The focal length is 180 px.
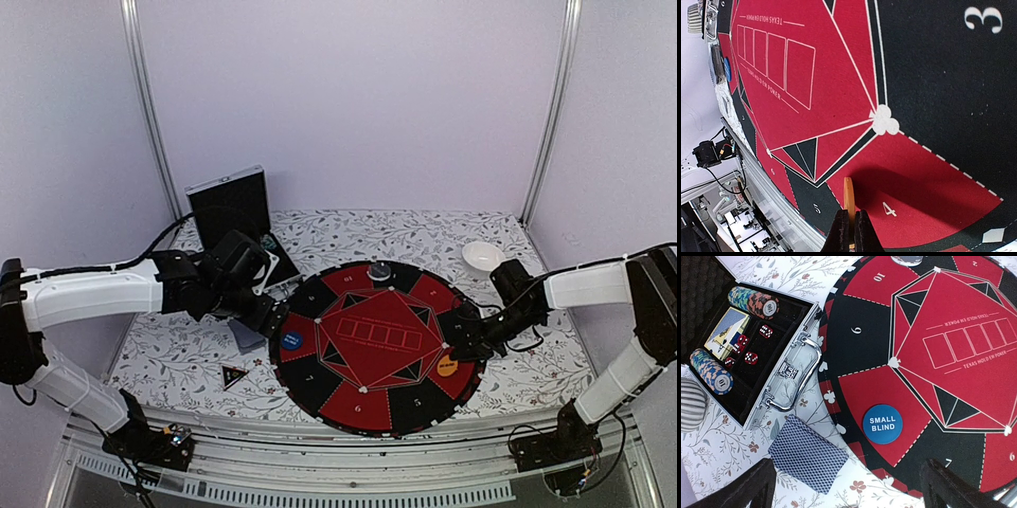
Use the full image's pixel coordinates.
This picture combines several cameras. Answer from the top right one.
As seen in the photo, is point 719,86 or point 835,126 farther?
point 719,86

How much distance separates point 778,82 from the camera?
0.484ft

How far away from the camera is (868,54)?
79 millimetres

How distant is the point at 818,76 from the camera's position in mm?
108

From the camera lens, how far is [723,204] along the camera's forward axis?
3.551ft

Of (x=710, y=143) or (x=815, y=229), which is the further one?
(x=710, y=143)

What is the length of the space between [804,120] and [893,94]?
81 millimetres

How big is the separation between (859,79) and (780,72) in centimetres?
8.4

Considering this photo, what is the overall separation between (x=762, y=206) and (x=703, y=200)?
0.488 m

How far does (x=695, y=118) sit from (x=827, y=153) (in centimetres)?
79.9

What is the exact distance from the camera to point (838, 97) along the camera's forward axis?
4.04 inches

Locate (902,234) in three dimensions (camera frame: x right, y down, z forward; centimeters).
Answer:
(3.7, 7.8, 10.7)

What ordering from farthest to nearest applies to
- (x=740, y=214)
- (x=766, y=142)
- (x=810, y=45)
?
(x=740, y=214)
(x=766, y=142)
(x=810, y=45)

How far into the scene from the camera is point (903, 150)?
8.5cm

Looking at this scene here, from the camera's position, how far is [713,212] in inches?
40.08

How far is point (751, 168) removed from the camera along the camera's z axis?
17.17 inches

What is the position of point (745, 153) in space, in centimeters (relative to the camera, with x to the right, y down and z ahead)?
(-29.9, 8.1, 45.1)
